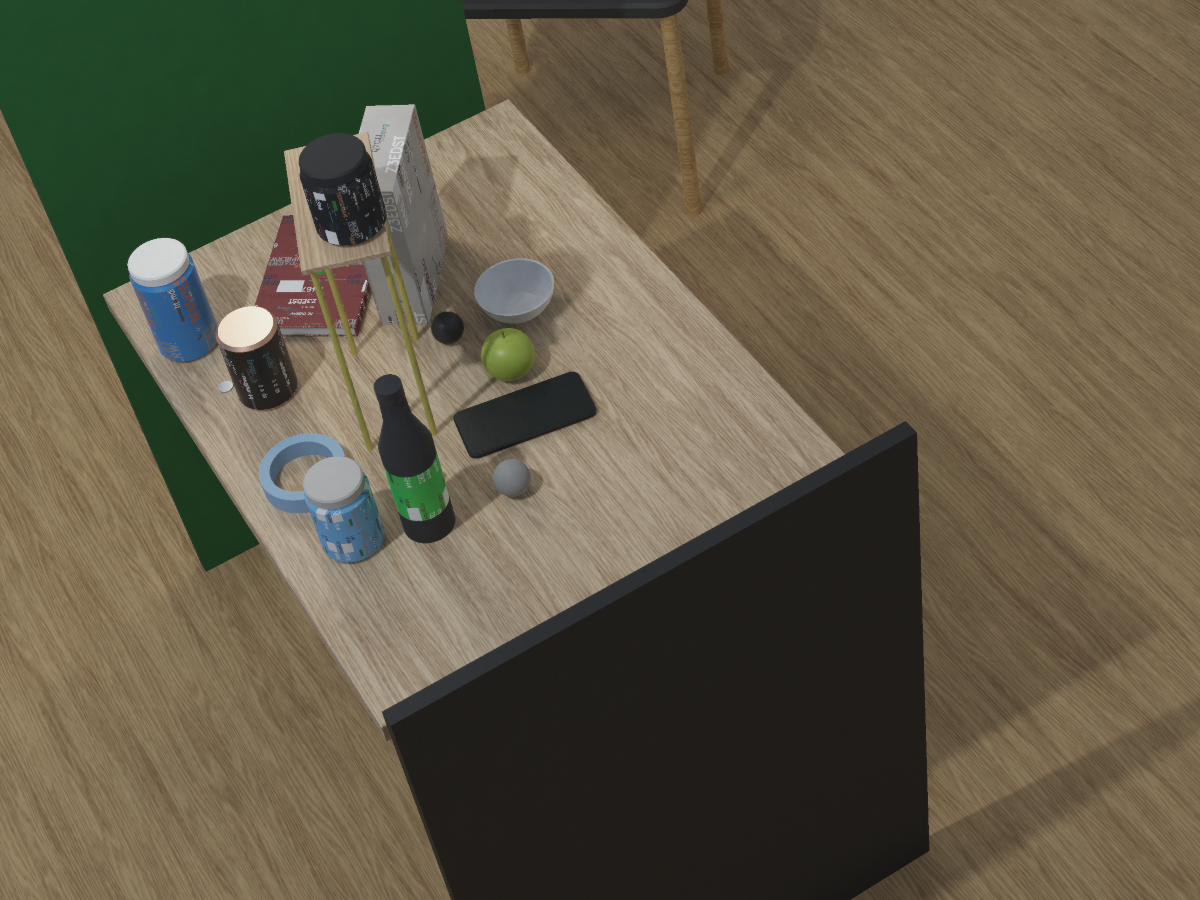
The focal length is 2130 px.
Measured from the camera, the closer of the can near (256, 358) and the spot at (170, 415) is the can near (256, 358).
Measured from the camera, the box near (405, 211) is 2.51 meters away.
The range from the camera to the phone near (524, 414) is 2.49 meters.
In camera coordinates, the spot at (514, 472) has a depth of 2.39 meters.
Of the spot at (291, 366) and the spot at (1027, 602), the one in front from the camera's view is the spot at (291, 366).
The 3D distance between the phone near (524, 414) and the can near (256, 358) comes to 0.32 meters.
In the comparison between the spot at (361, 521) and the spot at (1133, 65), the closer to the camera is the spot at (361, 521).
